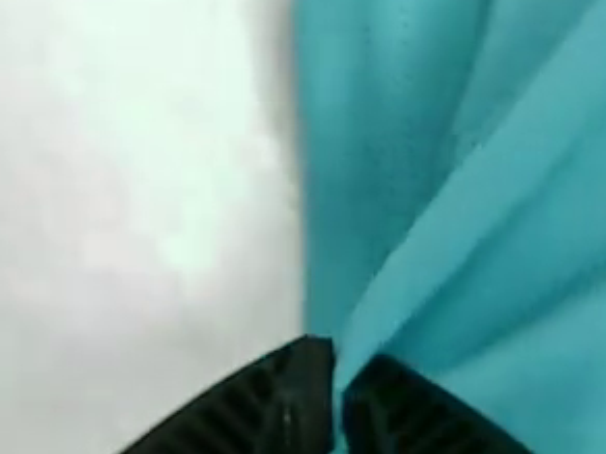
- Please verify whether the lens is less than 400 millimetres from the surface at (291, 291). Format: JSON
- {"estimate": true}
- Please verify whether the lens is less than 300 millimetres from the surface at (414, 311). Format: JSON
- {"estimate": true}
- Please verify whether the lens is less than 200 millimetres from the surface at (586, 86). Format: JSON
- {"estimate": true}
- Please verify whether the lens is less than 430 millimetres from the surface at (50, 280). Format: JSON
- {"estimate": true}
- Please verify whether the lens is less than 260 millimetres from the surface at (414, 297). Format: JSON
- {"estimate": true}
- Please verify whether the lens is less than 52 millimetres from the surface at (517, 144). Format: JSON
- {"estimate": false}
